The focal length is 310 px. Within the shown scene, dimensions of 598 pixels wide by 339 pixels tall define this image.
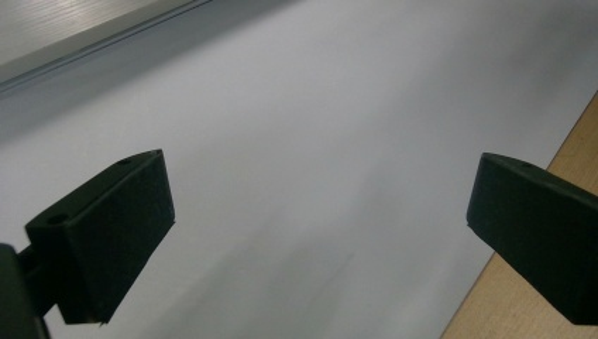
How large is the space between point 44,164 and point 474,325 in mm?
210

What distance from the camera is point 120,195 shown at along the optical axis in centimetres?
6.9

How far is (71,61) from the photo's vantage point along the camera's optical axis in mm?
190

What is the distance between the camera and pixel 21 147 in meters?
0.16

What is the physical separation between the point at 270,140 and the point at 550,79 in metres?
0.19

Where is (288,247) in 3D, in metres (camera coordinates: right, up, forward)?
(-0.005, -0.034, 0.134)

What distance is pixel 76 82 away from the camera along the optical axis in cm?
18.3

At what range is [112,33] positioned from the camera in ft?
0.64

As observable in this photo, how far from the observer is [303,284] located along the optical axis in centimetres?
12.6

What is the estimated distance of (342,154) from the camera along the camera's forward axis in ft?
0.54

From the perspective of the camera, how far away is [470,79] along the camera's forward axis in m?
0.20

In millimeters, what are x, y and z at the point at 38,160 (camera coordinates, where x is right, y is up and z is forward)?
(-131, 5, 153)

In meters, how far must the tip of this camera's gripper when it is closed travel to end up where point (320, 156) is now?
0.05

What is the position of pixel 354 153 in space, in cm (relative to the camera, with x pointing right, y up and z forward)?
(3.0, 0.9, 16.4)

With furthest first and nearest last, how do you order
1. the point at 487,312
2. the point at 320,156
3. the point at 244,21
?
1. the point at 244,21
2. the point at 320,156
3. the point at 487,312

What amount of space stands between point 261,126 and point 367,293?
101 millimetres

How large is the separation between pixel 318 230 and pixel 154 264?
0.234 feet

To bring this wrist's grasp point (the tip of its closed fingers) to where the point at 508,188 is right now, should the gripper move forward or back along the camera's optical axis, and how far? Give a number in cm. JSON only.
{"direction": "back", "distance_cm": 3.2}

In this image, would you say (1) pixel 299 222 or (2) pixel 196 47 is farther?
(2) pixel 196 47

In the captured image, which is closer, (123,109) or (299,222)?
(299,222)

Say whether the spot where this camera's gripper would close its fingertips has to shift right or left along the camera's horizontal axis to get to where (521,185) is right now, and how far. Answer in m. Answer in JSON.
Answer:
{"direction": "right", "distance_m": 0.045}

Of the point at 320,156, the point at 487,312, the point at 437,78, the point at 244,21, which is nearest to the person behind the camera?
the point at 487,312

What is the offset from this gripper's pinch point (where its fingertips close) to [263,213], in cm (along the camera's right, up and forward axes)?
(-2.7, -1.9, 3.1)

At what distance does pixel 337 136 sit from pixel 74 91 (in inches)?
6.19

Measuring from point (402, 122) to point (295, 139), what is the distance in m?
0.06

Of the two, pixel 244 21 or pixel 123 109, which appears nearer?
pixel 123 109

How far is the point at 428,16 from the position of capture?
0.24 metres
